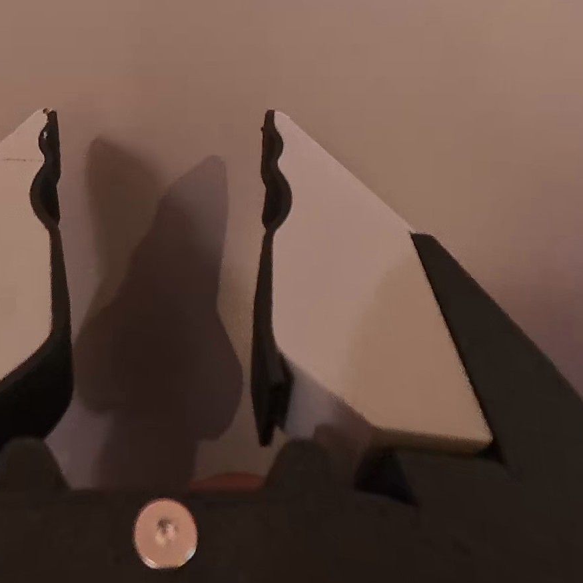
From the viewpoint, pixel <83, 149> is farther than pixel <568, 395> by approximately 73 mm.
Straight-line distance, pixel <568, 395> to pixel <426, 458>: 22 mm.
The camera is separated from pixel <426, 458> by 71 mm.
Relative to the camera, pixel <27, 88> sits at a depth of 151 mm.
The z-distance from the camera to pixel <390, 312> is 86 mm.
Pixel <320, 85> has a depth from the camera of 185 mm.
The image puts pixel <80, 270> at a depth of 149 mm.
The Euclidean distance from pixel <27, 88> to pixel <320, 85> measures 101 mm.
